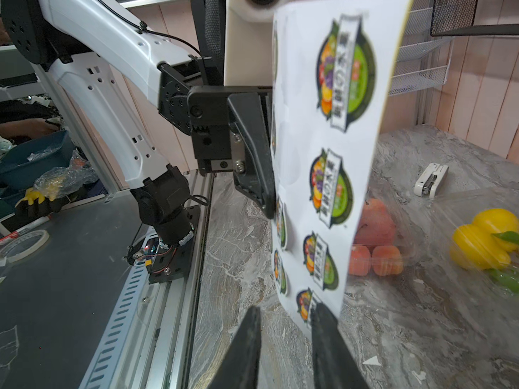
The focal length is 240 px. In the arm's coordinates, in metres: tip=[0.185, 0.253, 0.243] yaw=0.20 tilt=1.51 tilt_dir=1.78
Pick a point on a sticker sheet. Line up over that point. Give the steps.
Sticker sheet: pixel (336, 38)
Spot straight below the gripper: below the picture
Offset right in the picture ≈ 0.025 m
Offset up in the picture ≈ 0.016 m
Picture right, in the arm's axes = (cos(yaw), sin(yaw)) = (cos(0.20), sin(0.20)) = (0.980, 0.199)
Picture up, in the arm's axes = (-sin(yaw), cos(yaw)) = (-0.199, 0.980)
Move = offset right · picture right + offset up · picture up = 0.025 · (0.980, 0.199) + 0.016 · (-0.199, 0.980) = (0.021, 0.021) m
New position = tip + move = (0.185, 0.253) + (0.021, 0.021) = (0.206, 0.274) m
Length of the move = √(0.021² + 0.021²) = 0.030 m
Lined up before moving (within 0.02 m)? 0.030 ≥ 0.02, so no
